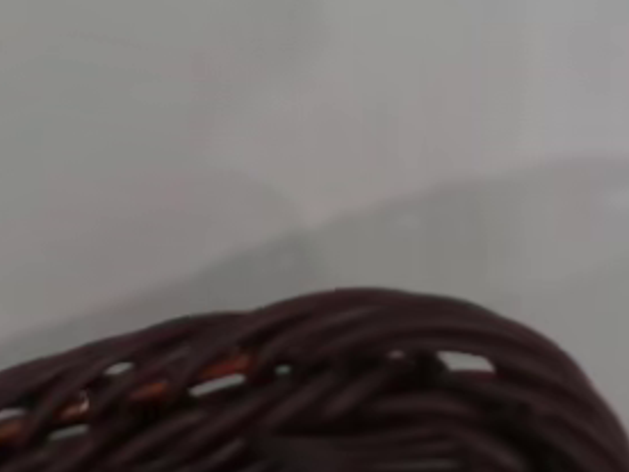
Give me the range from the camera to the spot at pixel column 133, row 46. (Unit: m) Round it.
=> 0.35 meters
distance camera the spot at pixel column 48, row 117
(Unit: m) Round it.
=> 0.35 meters
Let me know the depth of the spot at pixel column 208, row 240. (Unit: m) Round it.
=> 0.34 meters
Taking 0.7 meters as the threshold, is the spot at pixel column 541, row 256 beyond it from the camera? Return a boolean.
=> false
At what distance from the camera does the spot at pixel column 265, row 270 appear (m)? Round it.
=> 0.33 meters
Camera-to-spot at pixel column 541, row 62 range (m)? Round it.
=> 0.33 meters
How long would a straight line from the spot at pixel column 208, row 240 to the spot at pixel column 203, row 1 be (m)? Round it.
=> 0.06 meters
